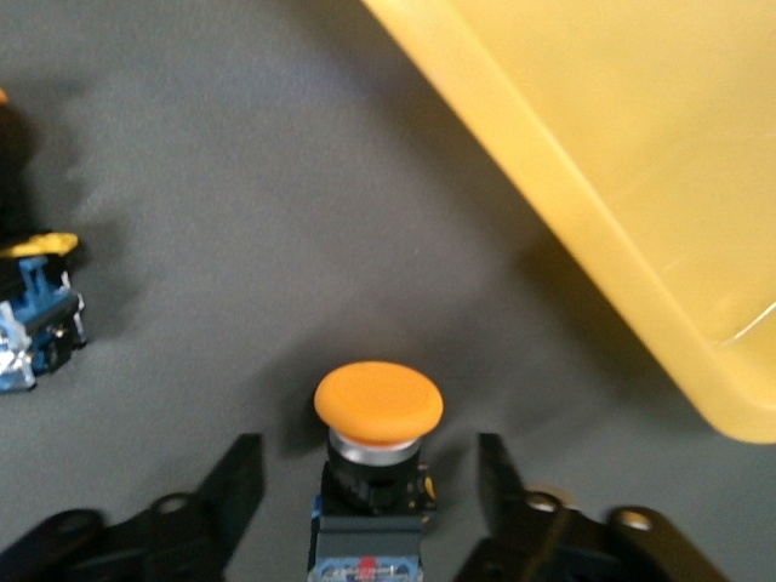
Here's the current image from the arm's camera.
If the yellow tray located at (626, 114) were pushed a little toward the right edge of the frame, would it get farther from the centre? yes
Between the yellow tray located at (626, 114) and the image centre, which has the smaller pixel x-coordinate, the object or the centre? the centre
